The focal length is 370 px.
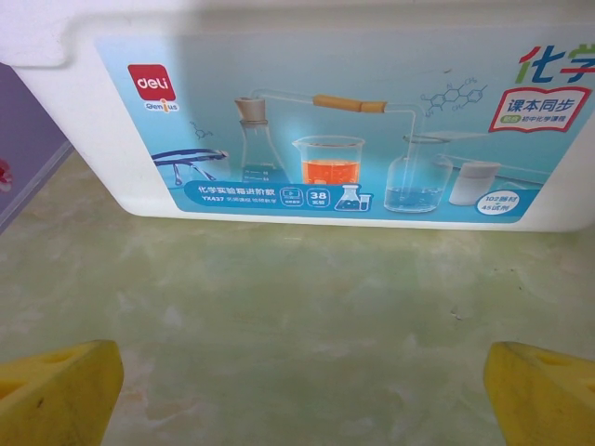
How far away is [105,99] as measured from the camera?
0.150 m

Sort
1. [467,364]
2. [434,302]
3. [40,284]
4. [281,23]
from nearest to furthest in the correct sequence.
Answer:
[281,23] < [467,364] < [434,302] < [40,284]

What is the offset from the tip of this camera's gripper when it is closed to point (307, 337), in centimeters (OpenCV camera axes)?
(0.3, 2.4, 7.5)

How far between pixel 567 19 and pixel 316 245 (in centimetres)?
14.1

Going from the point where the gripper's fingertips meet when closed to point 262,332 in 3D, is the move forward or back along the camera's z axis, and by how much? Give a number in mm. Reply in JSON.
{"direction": "forward", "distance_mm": 79}

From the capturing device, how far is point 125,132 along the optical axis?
164 mm

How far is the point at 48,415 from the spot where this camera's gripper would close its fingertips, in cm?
5.6

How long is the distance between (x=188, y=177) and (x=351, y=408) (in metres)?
0.130

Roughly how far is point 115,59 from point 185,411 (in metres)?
0.142

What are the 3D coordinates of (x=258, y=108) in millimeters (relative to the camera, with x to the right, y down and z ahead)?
(-15, -46, 145)

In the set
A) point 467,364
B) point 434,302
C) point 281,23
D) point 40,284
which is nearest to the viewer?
point 281,23

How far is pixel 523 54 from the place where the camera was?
0.118m

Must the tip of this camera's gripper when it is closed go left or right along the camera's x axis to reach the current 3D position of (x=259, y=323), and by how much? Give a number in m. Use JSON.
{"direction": "left", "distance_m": 0.019}

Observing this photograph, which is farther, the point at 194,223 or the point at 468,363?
the point at 194,223

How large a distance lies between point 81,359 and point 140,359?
0.099m

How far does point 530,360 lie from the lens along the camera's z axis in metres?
0.076

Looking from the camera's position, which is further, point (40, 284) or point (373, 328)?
point (40, 284)

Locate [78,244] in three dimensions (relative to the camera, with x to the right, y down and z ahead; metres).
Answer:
(-0.132, 0.013, 0.218)

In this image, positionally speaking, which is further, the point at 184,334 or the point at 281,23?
the point at 184,334

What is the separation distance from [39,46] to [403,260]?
184mm

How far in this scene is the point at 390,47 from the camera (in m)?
0.121

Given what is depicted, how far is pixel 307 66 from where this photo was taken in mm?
129

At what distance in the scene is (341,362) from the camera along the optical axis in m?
0.162

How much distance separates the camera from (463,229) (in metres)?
0.197

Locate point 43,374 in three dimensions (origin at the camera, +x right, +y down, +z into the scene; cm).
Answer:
(-5.0, 3.0, 7.1)

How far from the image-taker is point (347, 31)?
0.118m

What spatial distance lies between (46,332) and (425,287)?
0.192m
